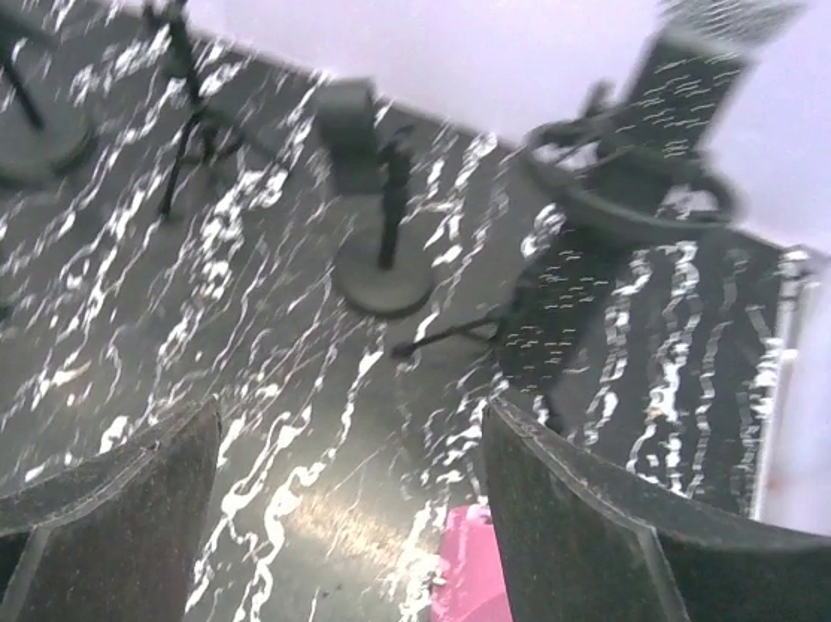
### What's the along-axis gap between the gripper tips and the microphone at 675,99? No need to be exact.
139 mm

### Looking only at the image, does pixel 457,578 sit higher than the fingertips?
no

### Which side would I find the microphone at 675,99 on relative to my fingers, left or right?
right

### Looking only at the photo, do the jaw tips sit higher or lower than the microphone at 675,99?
lower

